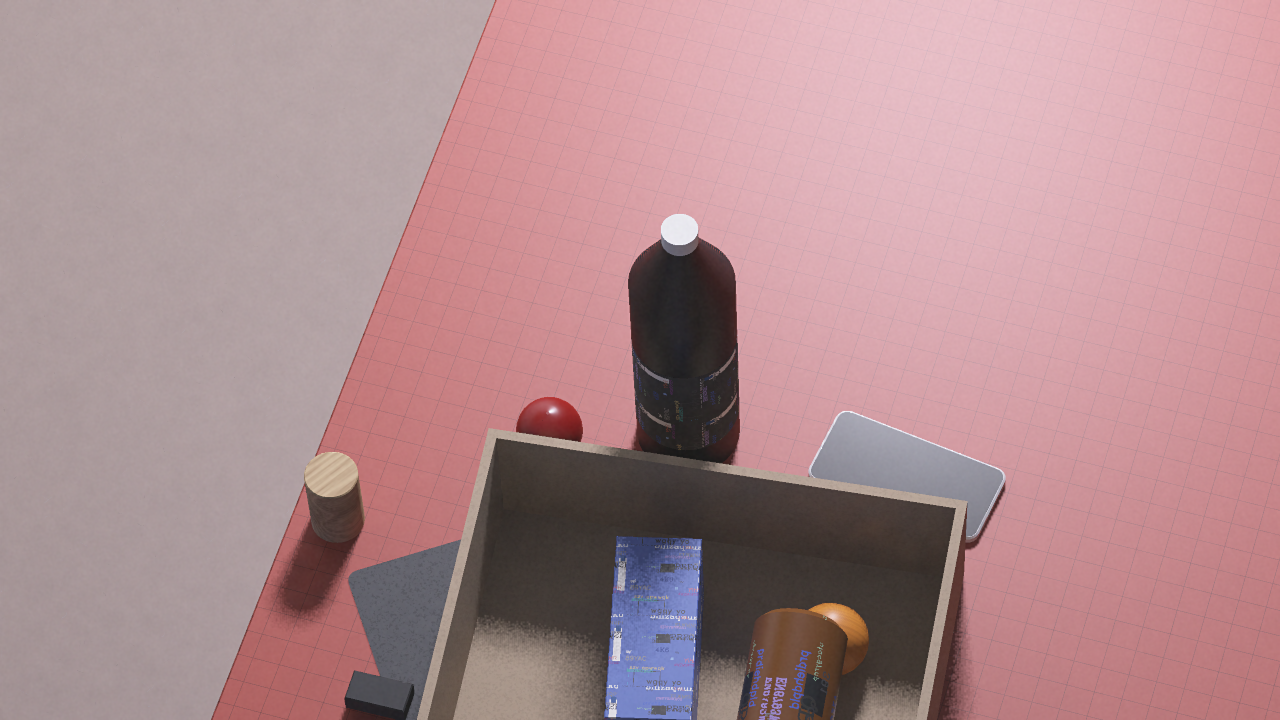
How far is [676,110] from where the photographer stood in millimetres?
4504

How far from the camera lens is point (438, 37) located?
223.72 inches

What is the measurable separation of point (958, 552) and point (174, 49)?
5.951ft

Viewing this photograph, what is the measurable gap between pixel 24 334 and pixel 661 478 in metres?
1.472

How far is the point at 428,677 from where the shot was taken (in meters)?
4.074

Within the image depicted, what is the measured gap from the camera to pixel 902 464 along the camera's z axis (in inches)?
169.09

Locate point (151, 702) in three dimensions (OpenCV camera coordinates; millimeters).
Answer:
(-505, 354, 5249)

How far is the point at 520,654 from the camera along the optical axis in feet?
13.831

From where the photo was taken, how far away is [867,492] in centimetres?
415.2

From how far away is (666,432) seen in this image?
13.954 feet

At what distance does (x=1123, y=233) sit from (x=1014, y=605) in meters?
0.384

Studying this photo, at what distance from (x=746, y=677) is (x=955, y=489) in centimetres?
30.0

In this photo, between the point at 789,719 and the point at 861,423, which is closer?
the point at 789,719

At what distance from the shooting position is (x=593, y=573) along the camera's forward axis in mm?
4254

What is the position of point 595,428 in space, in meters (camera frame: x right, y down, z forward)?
(-0.038, 0.058, 4.333)

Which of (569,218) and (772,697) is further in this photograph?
(569,218)
